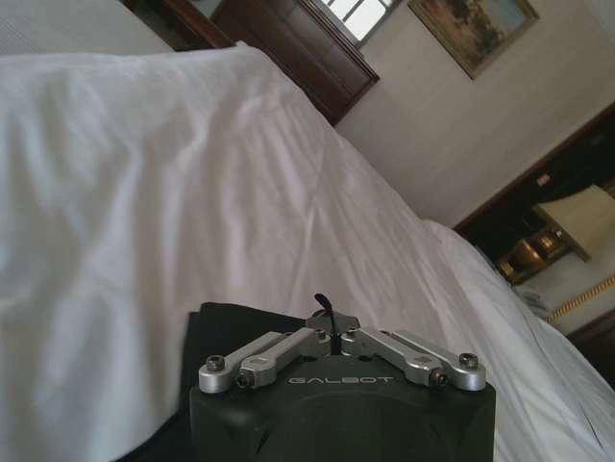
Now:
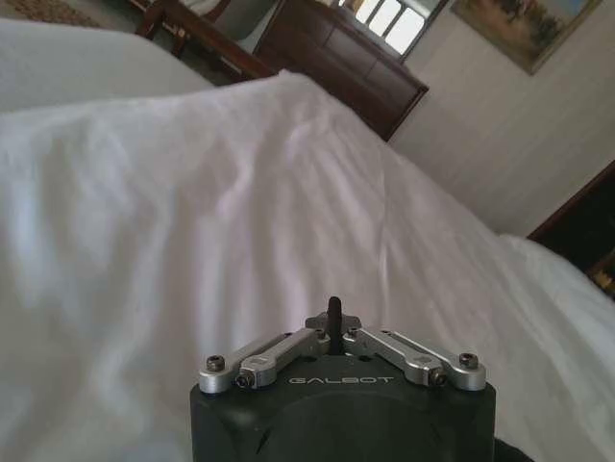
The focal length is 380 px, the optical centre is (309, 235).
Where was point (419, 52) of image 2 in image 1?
[375, 41]
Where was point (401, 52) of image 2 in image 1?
[359, 38]
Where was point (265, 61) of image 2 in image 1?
[223, 27]
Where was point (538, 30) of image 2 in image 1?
[482, 38]
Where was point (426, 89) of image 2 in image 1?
[377, 78]
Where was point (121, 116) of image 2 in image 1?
[94, 71]
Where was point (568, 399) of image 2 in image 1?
[443, 342]
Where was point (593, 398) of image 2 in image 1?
[462, 344]
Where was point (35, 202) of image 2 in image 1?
[38, 134]
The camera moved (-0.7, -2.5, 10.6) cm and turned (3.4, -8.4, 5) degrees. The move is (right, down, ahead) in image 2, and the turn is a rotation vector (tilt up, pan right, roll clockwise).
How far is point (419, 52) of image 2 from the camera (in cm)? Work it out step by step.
In image 1: (375, 41)
Lens distortion: small
Without the rotation = (375, 41) rotated by (-3.4, 8.4, -5) degrees = (415, 55)
Shift in x = 415 - 419 = -4 px, too small to triangulate
Depth ≈ 293.4 cm
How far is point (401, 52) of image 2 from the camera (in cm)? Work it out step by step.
In image 1: (359, 38)
Lens distortion: small
Without the rotation = (359, 38) rotated by (-3.4, 8.4, -5) degrees = (398, 55)
Shift in x = 398 - 401 = -3 px, too small to triangulate
Depth ≈ 291.9 cm
